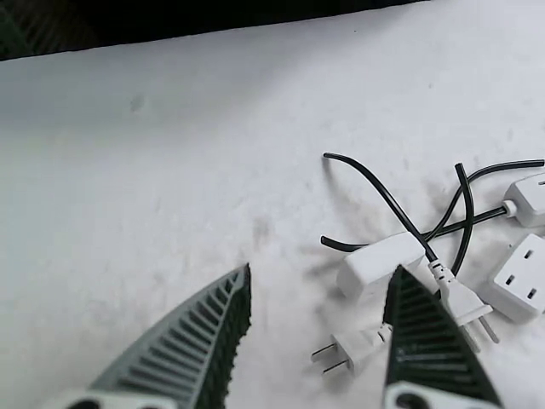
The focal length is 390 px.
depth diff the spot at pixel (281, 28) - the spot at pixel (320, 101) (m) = 0.050
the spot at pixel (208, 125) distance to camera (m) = 0.293
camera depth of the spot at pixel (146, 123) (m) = 0.301
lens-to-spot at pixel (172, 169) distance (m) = 0.275
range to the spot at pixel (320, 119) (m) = 0.287
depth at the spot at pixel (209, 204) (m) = 0.256
